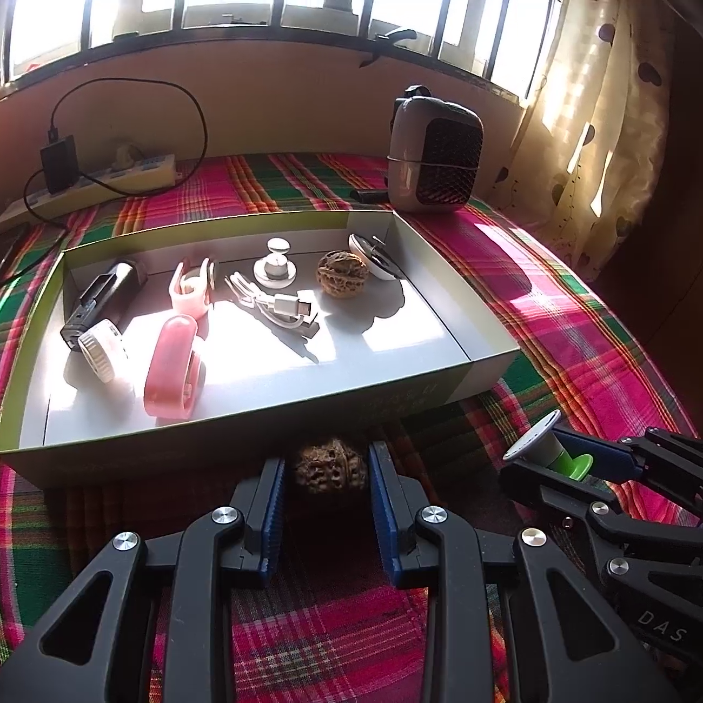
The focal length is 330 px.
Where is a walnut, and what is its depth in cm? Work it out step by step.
Pixel: (330, 471)
Opposite edges: (293, 471), (365, 460)
Span in pixels = sqrt((365 - 293)^2 + (471 - 460)^2) = 73 px
Real span: about 2.5 cm
Depth = focal length * real span / span in pixels = 330 * 2.5 / 73 = 11.3 cm
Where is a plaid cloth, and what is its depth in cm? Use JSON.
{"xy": [570, 336], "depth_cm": 23.0}
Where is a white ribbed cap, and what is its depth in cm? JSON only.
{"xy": [98, 349], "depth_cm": 12.6}
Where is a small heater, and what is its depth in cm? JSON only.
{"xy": [435, 157], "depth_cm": 27.2}
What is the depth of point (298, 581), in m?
0.104
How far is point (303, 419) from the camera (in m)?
0.121
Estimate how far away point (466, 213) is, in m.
0.373
